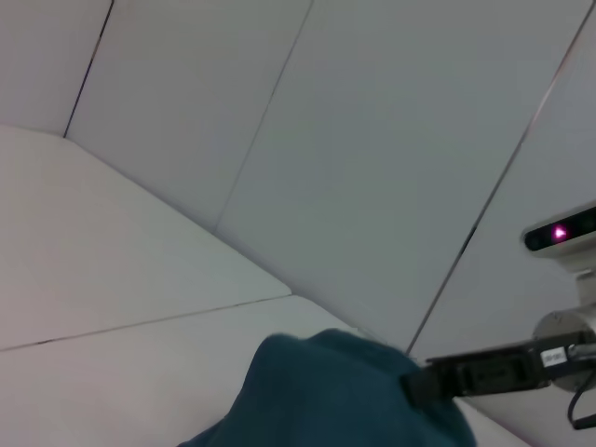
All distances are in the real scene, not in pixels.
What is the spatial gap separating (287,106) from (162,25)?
300mm

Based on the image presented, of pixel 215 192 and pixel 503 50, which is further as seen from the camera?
pixel 215 192

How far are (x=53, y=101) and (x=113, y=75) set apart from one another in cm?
11.9

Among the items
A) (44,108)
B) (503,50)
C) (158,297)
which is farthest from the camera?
(44,108)

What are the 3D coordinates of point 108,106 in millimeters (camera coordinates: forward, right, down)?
(1082, -347, -229)

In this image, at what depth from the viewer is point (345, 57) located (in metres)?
0.86

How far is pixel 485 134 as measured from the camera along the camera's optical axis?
76.5 centimetres

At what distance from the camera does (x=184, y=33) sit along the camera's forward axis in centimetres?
100.2

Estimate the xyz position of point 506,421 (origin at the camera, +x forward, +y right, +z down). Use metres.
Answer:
(0.755, 0.282, 0.256)

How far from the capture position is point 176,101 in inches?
39.93

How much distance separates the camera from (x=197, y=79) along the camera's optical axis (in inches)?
39.07

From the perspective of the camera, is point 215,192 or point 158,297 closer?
point 158,297

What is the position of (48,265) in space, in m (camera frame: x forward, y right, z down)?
(0.602, -0.256, 0.041)

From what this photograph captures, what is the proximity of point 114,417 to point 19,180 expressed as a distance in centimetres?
49.2

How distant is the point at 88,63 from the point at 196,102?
0.26m

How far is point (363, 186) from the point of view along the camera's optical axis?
85.0cm

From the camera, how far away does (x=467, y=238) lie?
778 mm

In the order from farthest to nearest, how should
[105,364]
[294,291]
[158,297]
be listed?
[294,291] → [158,297] → [105,364]

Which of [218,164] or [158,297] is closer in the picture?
[158,297]

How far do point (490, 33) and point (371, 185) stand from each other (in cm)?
25.8

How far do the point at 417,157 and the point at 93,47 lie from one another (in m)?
0.66

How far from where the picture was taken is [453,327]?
78.7cm

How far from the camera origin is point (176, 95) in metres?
1.01
